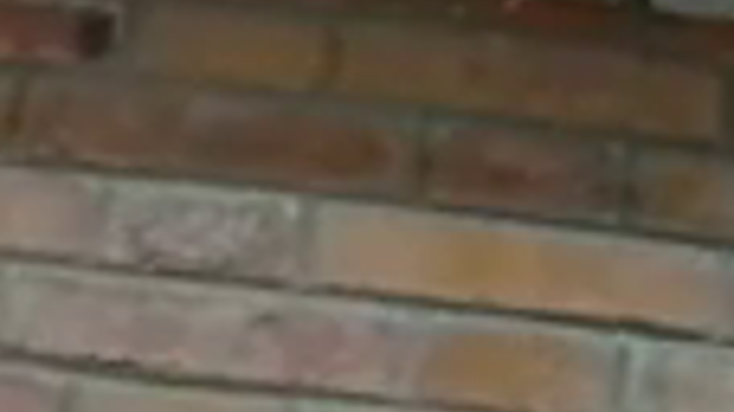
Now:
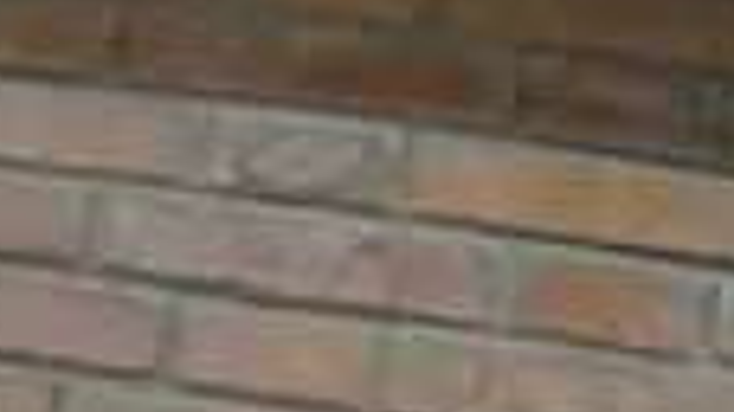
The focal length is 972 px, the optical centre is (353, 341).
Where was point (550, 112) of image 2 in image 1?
[451, 178]
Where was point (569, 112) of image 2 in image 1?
[471, 178]
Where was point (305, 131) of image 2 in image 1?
[202, 205]
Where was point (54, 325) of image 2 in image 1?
out of view
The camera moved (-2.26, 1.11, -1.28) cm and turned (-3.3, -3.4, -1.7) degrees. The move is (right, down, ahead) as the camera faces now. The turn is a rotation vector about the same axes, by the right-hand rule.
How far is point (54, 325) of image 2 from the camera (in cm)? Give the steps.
Match in image 1: out of view, so can't triangulate
Estimated depth: about 54.8 cm
